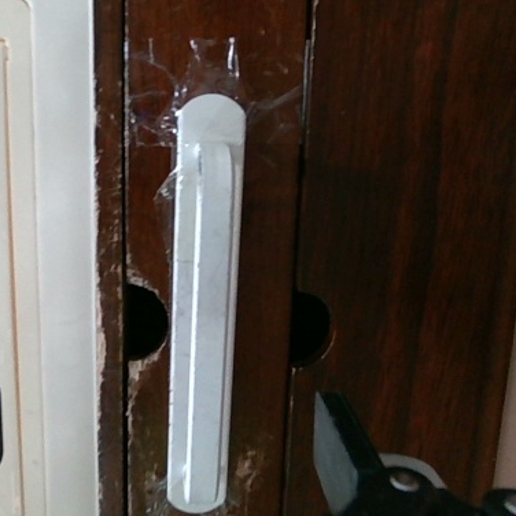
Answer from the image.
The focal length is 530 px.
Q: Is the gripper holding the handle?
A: No, the gripper is off to the right and isn't holding it.
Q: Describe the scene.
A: A long white handle is fixed upright to a dark brown wooden surface, with clear tape around its ends. The wood has two dark rounded cutouts and some chipped edges, and a pale panel stands on the left. Part of a black gripper shows at the lower right.
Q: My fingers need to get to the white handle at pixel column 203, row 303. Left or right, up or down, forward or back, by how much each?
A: Right: 2 cm, up: 0 cm, forward: 6 cm.
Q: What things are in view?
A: A white handle, clear tape, dark brown wood panels with rounded cutouts, a pale panel on the left and part of a black gripper.
